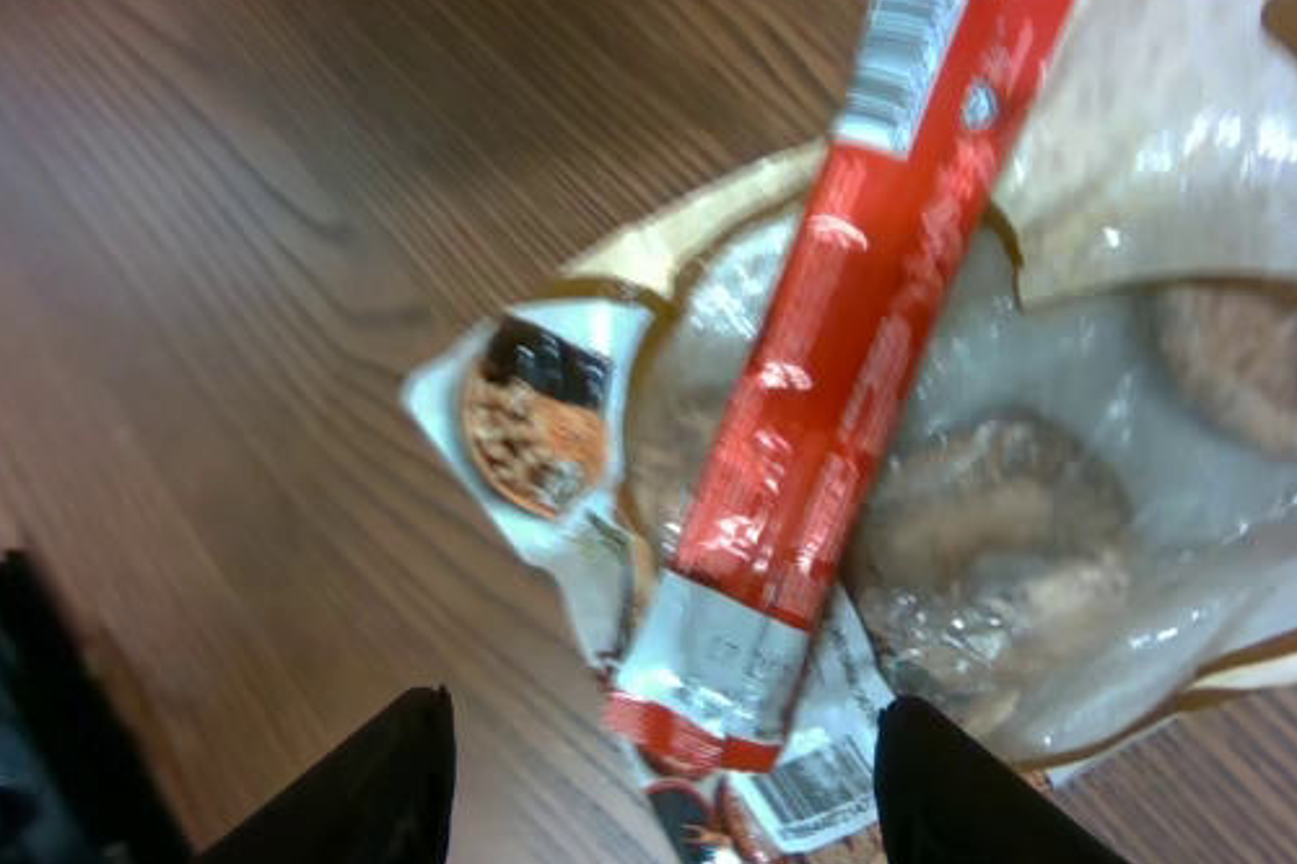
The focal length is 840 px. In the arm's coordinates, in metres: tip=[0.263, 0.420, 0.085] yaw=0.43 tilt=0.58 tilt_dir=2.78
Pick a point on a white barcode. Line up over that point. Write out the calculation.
White barcode: pixel (919, 3)
Where the gripper would land: (812, 618)
Error right in the image ~ 0.016 m
Error up in the image ~ 0.108 m
Image right, in the arm's axes = (cos(yaw), sin(yaw)) = (cos(0.43), sin(0.43)) = (0.909, 0.417)
Image up, in the arm's axes = (-sin(yaw), cos(yaw)) = (-0.417, 0.909)
Move = error right * image right + error up * image up = 0.016 * (0.909, 0.417) + 0.108 * (-0.417, 0.909) = (-0.030, 0.105) m
New position = tip + move = (0.263, 0.420) + (-0.030, 0.105) = (0.233, 0.525) m
Length of the move = sqrt((-0.030)**2 + 0.105**2) = 0.109 m
Lined up before moving (within 0.02 m)? 0.109 >= 0.02, so no
